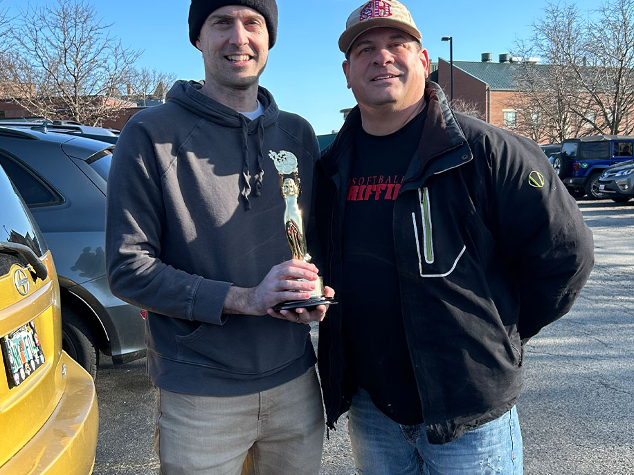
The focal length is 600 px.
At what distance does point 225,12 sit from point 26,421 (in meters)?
1.55

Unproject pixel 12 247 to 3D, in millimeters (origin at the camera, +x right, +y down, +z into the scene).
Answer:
(-1101, 35, 2198)

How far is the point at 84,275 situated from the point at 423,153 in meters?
2.70

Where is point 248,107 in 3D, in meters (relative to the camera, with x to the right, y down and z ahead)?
(-0.24, -0.46, 2.13)

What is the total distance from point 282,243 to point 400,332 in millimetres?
500

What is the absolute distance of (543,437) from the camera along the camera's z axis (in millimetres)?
3392

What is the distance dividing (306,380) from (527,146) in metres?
1.12

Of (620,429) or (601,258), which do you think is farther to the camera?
(601,258)

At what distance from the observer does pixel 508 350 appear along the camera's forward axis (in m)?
1.89

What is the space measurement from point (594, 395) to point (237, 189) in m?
3.12

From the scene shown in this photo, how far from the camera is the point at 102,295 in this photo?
384 cm

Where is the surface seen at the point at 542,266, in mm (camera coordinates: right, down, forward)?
(727, 94, 1889)

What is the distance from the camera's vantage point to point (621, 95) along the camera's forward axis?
26323 mm

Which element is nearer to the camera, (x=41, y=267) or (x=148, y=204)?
(x=148, y=204)

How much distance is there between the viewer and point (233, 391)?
77.0 inches

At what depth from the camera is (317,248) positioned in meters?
2.26

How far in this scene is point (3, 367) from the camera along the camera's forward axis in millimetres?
1956

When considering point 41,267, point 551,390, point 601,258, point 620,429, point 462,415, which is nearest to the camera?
point 462,415

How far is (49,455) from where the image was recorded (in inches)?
81.6

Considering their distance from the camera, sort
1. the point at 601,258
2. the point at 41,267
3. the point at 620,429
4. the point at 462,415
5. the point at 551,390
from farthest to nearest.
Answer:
the point at 601,258 > the point at 551,390 > the point at 620,429 > the point at 41,267 > the point at 462,415

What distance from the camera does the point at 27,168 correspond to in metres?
4.09

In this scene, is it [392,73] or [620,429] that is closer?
[392,73]

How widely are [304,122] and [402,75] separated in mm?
467
